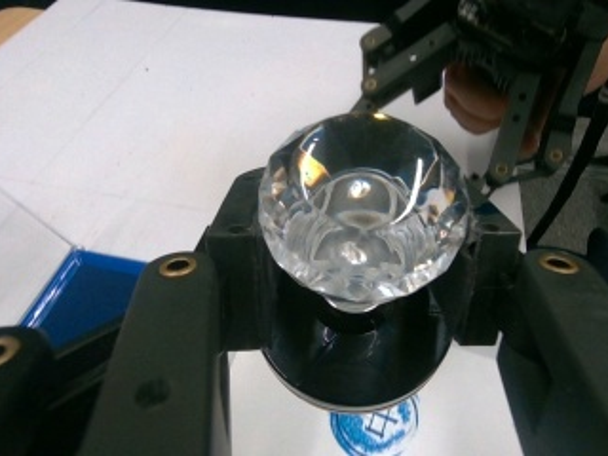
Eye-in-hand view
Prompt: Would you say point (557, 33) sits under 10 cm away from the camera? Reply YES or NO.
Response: NO

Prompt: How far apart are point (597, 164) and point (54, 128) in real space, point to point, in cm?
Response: 147.6 cm

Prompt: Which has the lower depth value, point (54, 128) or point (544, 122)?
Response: point (544, 122)

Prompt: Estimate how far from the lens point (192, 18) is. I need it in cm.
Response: 45.3 cm

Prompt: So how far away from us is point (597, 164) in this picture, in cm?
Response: 126.8 cm

